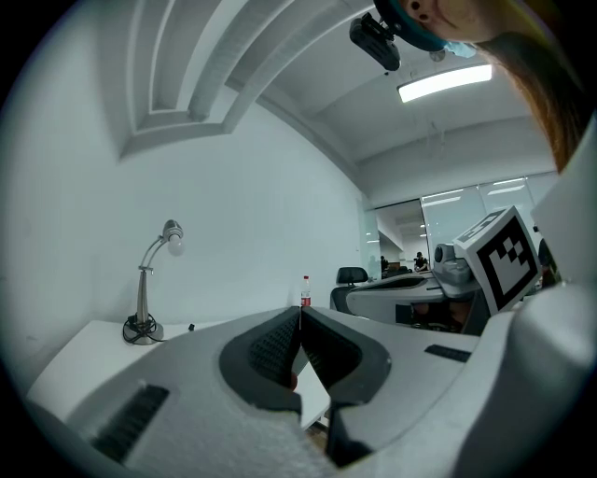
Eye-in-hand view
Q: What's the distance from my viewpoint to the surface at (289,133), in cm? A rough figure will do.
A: 117 centimeters.
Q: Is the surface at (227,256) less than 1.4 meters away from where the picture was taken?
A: Yes.
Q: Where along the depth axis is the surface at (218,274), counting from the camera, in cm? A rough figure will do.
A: 63 centimeters.
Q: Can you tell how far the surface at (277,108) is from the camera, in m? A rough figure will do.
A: 1.29 meters.
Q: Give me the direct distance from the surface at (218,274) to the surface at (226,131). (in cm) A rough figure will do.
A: 88 centimeters.
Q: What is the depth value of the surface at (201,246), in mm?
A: 598 millimeters.
